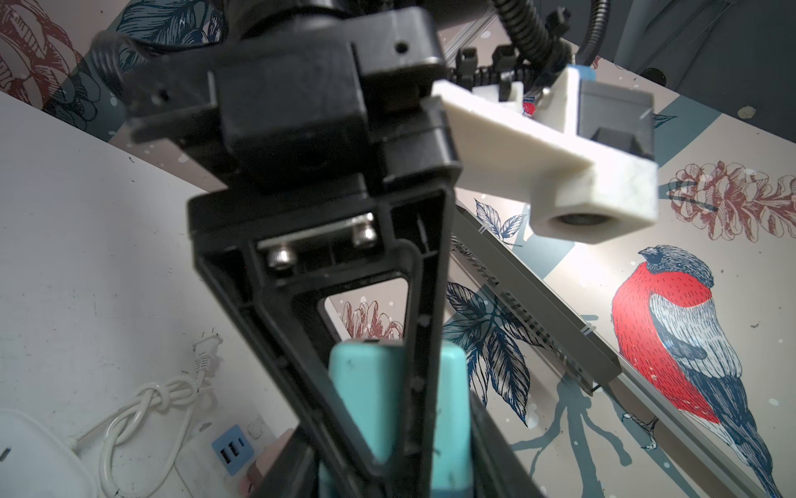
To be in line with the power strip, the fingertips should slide 162 millimeters to the left.
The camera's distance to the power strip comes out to 276 millimeters.
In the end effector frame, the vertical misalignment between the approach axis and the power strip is 197 millimeters down.
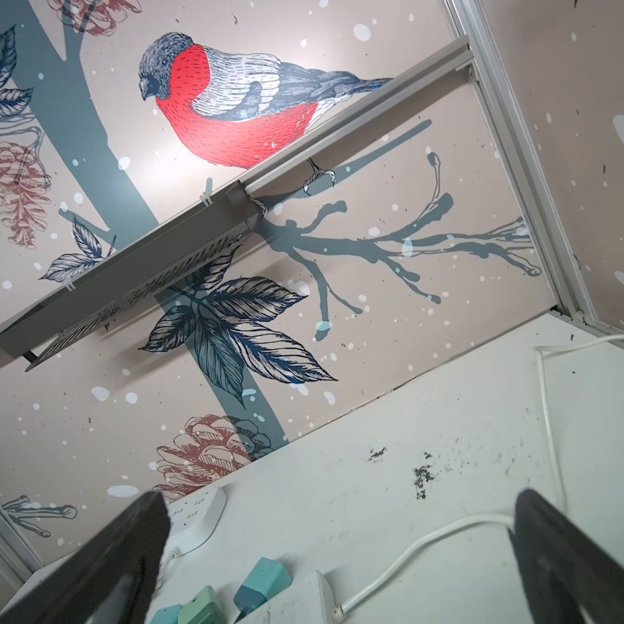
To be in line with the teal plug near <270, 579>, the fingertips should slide 69 millimeters to the left.
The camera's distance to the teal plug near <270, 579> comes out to 361 millimeters.
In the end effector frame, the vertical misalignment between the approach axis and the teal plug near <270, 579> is 310 millimeters down.
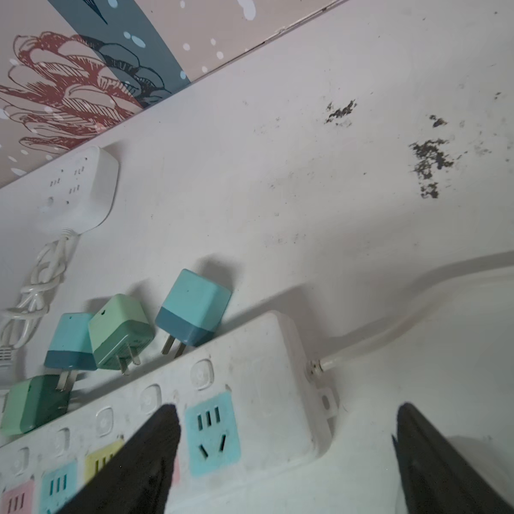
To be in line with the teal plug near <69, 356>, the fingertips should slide 180 millimeters to the left.
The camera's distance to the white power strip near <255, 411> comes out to 163 millimeters.
